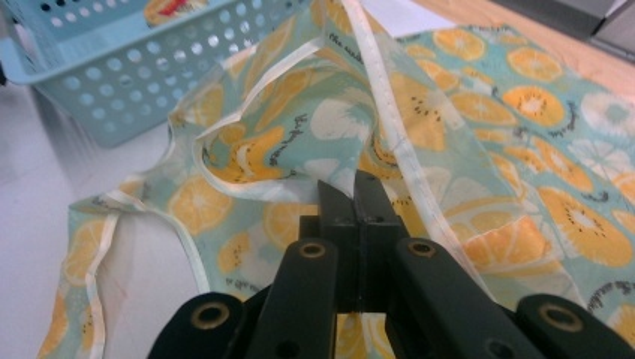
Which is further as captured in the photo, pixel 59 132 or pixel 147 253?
pixel 59 132

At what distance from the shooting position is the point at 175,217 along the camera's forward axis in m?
0.235

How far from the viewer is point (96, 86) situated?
230mm

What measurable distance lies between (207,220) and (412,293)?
0.191 meters

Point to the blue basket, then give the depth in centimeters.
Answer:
(98, 83), 22.9 centimeters

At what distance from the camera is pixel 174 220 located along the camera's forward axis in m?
0.233

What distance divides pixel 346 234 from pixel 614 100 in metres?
0.322

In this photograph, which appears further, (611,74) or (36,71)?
(611,74)

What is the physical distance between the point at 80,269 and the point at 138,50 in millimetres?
157

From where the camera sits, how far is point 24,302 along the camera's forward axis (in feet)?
0.688

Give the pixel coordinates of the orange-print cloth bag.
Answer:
(478, 150)

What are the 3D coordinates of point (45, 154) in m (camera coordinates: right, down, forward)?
(-0.234, -0.021, 0.279)

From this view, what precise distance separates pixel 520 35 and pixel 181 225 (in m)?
0.379

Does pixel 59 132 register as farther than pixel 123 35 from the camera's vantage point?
No

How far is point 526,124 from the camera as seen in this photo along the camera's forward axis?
267mm

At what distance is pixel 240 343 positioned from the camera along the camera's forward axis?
54 millimetres

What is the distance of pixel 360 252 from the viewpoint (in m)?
0.081

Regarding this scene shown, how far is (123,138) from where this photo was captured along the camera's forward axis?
10.85 inches

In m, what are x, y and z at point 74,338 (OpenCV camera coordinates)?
(-0.147, 0.097, 0.195)
